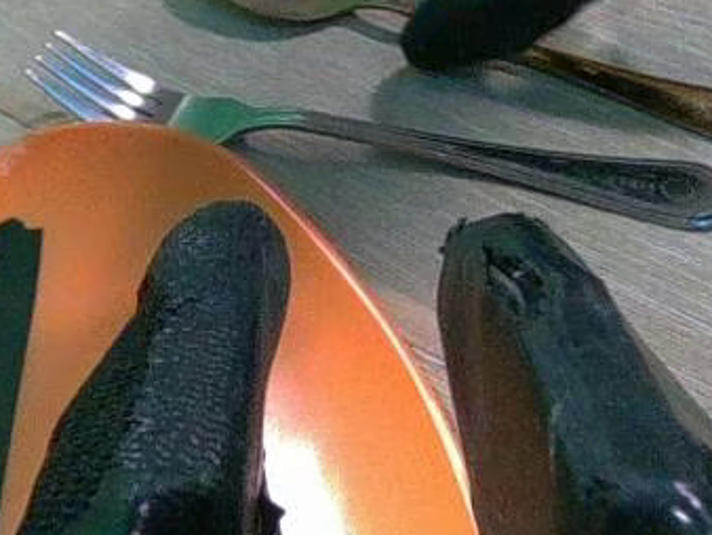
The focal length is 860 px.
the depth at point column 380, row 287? 207 mm
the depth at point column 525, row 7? 220 mm
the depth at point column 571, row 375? 70 mm
